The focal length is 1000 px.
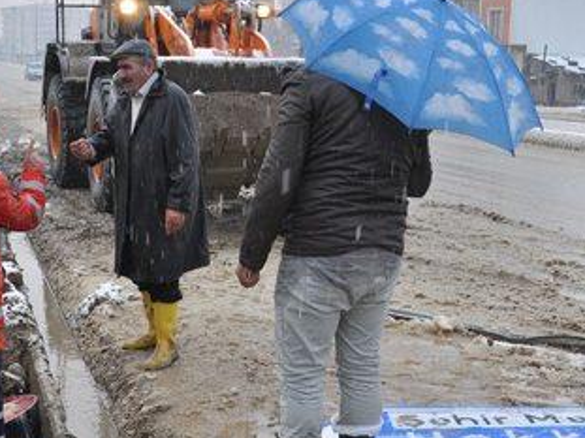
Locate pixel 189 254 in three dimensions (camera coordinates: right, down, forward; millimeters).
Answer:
(-602, 207, 5789)

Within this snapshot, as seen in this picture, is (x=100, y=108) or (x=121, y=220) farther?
(x=100, y=108)

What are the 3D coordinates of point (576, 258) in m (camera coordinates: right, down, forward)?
(2.72, 0.39, 9.79)

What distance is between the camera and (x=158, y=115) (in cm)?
569

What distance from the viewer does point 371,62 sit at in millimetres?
3518

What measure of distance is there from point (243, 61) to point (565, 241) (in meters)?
3.96

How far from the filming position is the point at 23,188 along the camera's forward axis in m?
4.36

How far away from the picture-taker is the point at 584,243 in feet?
34.8

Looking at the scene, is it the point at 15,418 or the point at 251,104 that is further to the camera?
the point at 251,104

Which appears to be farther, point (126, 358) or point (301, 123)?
point (126, 358)

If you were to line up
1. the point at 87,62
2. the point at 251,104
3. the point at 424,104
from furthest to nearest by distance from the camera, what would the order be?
the point at 87,62 > the point at 251,104 > the point at 424,104

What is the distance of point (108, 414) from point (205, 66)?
410 cm

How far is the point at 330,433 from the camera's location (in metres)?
4.70

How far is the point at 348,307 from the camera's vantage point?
12.4 ft

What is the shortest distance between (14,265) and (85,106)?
3.83m

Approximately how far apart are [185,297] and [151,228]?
6.25ft

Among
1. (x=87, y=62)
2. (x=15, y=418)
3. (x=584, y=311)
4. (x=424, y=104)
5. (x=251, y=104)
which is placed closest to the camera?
(x=424, y=104)

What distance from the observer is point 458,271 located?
9053 millimetres

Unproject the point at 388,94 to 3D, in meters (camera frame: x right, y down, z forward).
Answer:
(0.33, -0.42, 3.49)

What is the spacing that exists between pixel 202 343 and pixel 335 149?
118 inches

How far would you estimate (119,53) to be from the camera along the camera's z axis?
18.7 feet

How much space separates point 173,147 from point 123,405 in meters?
1.53

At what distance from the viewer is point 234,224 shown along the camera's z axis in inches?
415
